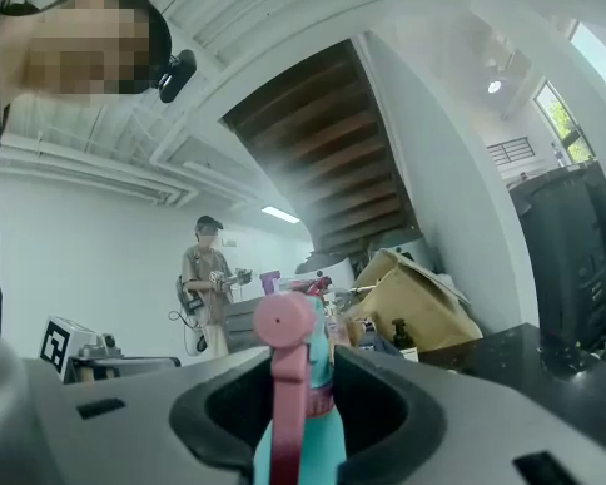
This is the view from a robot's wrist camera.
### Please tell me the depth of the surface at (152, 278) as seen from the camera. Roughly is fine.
Roughly 1.77 metres.

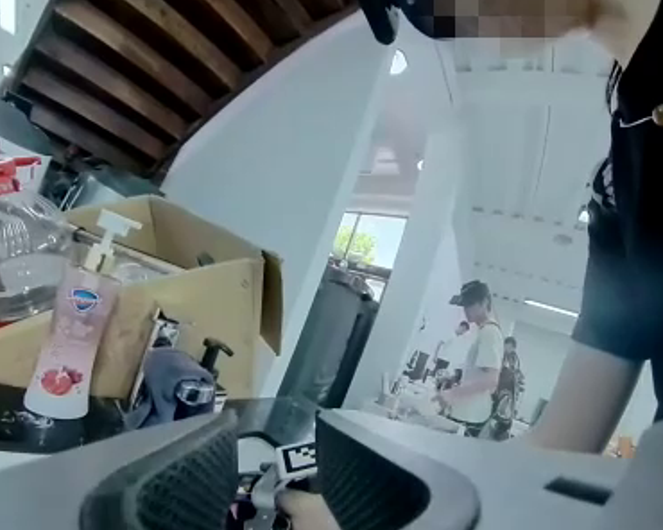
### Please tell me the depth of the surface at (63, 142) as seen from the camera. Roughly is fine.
Roughly 1.25 metres.

